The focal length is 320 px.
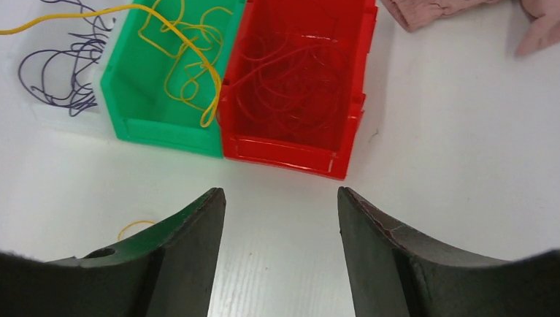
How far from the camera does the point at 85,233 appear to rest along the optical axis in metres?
0.342

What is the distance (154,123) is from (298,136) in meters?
0.146

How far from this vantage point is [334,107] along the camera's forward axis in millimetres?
335

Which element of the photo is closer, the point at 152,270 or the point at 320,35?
the point at 152,270

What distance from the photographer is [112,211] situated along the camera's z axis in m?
0.344

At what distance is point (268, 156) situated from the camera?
0.296 m

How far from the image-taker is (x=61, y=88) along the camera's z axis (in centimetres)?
37.9

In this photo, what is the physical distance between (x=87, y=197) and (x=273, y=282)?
0.229 metres

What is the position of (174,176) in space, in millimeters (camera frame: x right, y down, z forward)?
(-115, 19, 345)

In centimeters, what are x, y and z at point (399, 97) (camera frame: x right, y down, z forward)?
(12.6, -6.4, 33.0)

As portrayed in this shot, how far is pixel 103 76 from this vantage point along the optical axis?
300 mm

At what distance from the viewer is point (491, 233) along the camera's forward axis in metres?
0.282

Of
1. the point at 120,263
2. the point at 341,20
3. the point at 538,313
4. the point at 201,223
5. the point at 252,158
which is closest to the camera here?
the point at 538,313

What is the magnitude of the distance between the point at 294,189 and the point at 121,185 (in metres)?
0.194

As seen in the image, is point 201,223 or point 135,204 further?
point 135,204

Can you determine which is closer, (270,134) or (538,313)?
(538,313)

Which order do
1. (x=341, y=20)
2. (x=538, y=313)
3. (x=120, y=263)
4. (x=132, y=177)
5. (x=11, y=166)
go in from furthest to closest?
(x=11, y=166)
(x=132, y=177)
(x=341, y=20)
(x=120, y=263)
(x=538, y=313)

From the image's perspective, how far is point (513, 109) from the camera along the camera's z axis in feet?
1.013

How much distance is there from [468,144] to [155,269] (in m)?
0.320

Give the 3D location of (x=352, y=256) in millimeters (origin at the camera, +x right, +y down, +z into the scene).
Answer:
(27, 37, 118)

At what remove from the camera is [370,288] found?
0.094 metres

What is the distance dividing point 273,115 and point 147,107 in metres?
0.144

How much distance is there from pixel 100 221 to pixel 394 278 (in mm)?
352
